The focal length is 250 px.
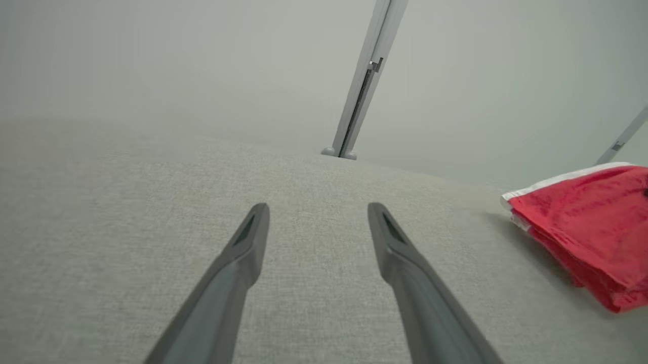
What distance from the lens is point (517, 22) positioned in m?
0.612

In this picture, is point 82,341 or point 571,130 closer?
point 82,341

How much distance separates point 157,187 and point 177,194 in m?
0.022

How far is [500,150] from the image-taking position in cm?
84.0

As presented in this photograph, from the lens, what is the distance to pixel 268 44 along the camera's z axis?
57.4cm

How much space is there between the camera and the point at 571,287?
0.263 metres

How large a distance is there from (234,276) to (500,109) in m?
0.930

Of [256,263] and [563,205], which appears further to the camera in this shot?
[563,205]

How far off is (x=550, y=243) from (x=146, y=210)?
418 mm

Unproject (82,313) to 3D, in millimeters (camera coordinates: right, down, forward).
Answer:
(-136, 68, 133)

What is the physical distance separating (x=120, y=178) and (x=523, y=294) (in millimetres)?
404

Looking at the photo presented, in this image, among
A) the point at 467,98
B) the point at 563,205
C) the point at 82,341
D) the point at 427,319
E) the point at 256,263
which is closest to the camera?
the point at 427,319

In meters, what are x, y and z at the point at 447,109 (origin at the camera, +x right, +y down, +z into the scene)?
(0.365, -0.251, 0.729)

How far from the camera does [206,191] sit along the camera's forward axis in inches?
9.58

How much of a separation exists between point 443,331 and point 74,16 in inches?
32.34

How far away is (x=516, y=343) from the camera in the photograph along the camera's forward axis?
188 millimetres

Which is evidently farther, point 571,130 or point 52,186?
point 571,130

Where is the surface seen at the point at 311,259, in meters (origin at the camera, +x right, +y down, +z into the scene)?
(-0.011, 0.054, 0.204)

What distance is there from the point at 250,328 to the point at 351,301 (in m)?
0.072

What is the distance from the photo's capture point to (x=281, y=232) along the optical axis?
22.2cm

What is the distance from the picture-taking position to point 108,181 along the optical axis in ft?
0.738

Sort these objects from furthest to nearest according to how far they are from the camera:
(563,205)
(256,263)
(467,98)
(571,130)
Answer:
1. (571,130)
2. (467,98)
3. (563,205)
4. (256,263)

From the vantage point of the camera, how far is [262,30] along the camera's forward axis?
55.7cm
